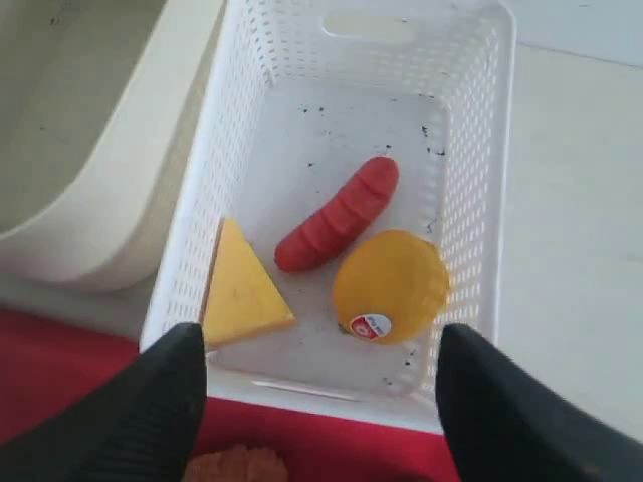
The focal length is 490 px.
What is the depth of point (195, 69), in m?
0.241
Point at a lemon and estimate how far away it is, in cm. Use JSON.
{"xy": [392, 286], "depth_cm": 24.5}
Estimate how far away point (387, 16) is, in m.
0.271
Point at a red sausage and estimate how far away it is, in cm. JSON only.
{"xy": [327, 233], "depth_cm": 28.2}
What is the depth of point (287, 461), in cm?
26.7
